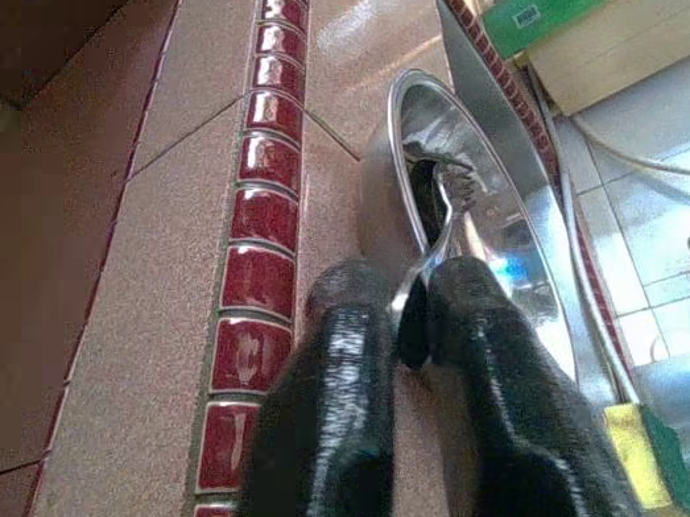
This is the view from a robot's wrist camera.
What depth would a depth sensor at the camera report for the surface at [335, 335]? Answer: 0.073 m
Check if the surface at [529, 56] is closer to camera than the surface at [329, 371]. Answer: no
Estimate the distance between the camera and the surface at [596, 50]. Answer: 0.644 m
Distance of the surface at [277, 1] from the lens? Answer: 0.195 m
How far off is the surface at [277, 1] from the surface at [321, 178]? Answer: 0.081 m
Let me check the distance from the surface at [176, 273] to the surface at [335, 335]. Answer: 0.089 m
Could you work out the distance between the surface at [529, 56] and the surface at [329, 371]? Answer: 0.673 m
